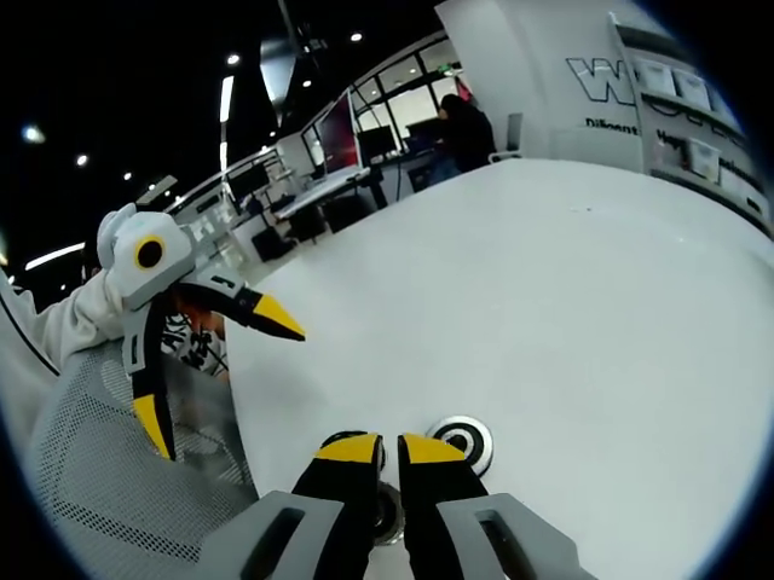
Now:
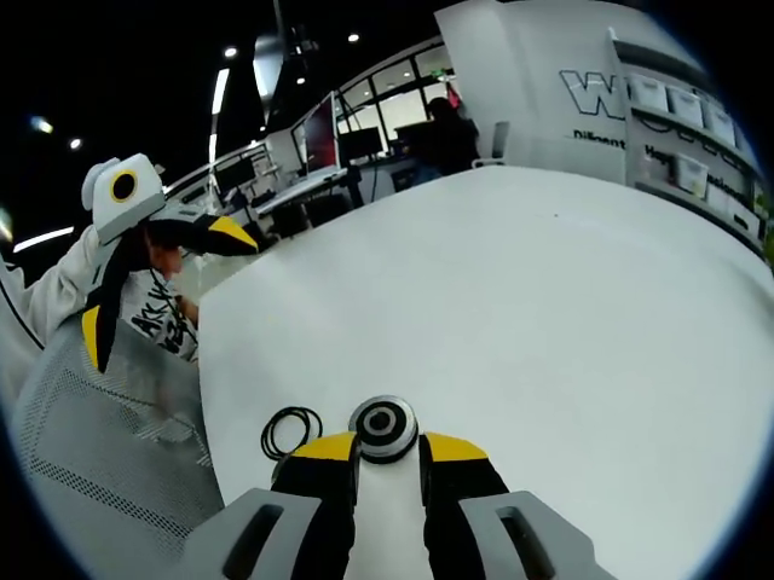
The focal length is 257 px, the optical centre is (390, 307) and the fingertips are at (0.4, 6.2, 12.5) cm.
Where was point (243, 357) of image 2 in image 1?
[277, 371]
